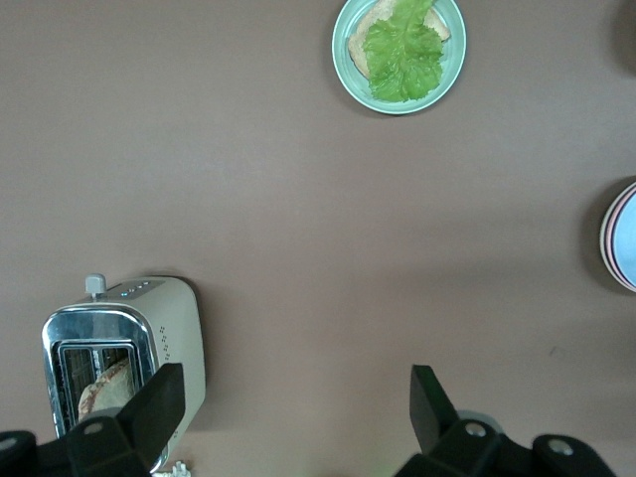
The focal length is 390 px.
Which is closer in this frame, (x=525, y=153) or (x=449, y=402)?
(x=449, y=402)

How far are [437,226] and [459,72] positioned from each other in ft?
0.792

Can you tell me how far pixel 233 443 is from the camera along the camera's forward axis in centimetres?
70.1

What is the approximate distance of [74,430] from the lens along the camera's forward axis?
10.5cm

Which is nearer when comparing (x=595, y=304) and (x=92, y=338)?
(x=92, y=338)

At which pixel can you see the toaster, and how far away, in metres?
(124, 359), 0.533 metres

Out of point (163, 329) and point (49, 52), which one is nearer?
point (163, 329)

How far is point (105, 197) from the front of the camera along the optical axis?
0.643 meters

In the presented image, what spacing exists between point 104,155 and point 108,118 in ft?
0.196

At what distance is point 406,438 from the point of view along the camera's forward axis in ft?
2.249

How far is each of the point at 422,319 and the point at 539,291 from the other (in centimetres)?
19.8

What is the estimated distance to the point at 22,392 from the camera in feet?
2.297

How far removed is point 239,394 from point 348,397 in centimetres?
19.3

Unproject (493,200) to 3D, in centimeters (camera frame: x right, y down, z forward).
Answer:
(27.8, -6.9, 62.0)

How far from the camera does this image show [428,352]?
2.167 ft

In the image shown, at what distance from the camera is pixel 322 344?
666 millimetres

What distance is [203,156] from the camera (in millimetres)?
627

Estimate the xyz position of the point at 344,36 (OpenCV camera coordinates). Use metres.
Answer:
(0.035, -0.316, 0.585)
